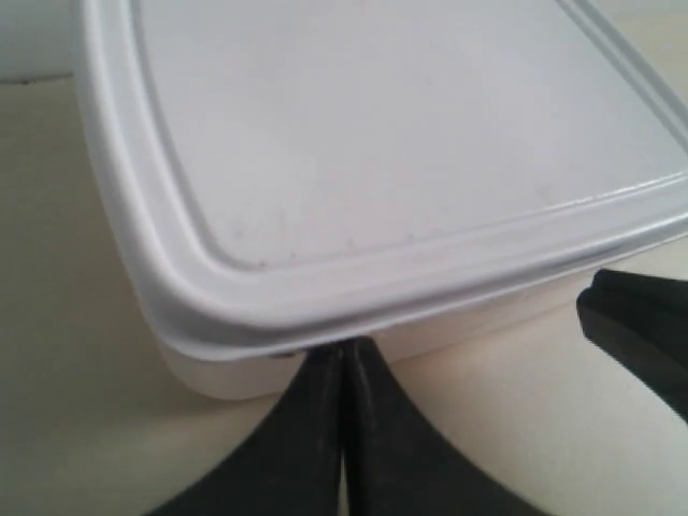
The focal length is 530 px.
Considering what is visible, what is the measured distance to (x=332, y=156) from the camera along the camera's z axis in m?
0.131

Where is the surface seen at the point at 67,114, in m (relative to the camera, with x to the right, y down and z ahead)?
(-0.103, -0.045, 0.200)

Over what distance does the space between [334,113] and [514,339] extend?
0.364ft

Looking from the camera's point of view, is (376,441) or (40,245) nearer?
(376,441)

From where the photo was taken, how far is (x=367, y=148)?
5.35 inches

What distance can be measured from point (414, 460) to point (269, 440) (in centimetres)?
2.0

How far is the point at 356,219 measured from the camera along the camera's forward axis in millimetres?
121

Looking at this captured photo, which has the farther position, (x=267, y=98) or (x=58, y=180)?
(x=58, y=180)

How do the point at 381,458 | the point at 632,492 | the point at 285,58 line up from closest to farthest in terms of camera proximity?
the point at 381,458 < the point at 285,58 < the point at 632,492

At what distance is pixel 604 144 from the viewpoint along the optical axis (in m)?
0.167

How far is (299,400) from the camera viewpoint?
3.44 inches

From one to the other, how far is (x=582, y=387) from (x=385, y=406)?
0.442ft

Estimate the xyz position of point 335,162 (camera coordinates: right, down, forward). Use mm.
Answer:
(-2, -18, 130)

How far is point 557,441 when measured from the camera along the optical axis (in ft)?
0.581

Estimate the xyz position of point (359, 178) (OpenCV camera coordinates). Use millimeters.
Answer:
(4, -14, 129)

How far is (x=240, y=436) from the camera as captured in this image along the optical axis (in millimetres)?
152

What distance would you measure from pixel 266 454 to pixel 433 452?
2.3 cm

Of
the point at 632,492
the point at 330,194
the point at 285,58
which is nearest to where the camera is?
the point at 330,194

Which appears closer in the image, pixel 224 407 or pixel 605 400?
pixel 224 407

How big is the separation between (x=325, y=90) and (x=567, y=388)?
134mm

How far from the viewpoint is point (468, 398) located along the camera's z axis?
0.178 metres

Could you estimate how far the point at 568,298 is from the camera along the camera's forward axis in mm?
210

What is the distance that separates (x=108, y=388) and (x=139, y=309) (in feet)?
0.083
